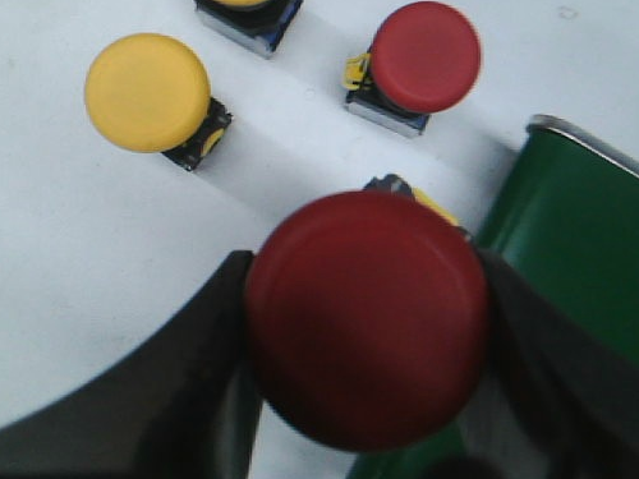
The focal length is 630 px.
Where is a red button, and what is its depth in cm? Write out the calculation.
Position in the image: (367, 313)
Edges: (327, 197), (409, 444)
Apparent span = √((409 − 327)² + (444 − 197)²) = 260 px
True span ≈ 3.9 cm
Distance from the camera = focal length × true span / apparent span = 630 × 3.9 / 260 = 9.4 cm
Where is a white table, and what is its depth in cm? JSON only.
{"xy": [50, 253], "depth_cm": 25.9}
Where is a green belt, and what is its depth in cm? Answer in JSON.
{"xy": [625, 266], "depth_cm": 21.5}
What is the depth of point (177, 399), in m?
0.065
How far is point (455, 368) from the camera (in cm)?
9.3
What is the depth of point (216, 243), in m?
0.267
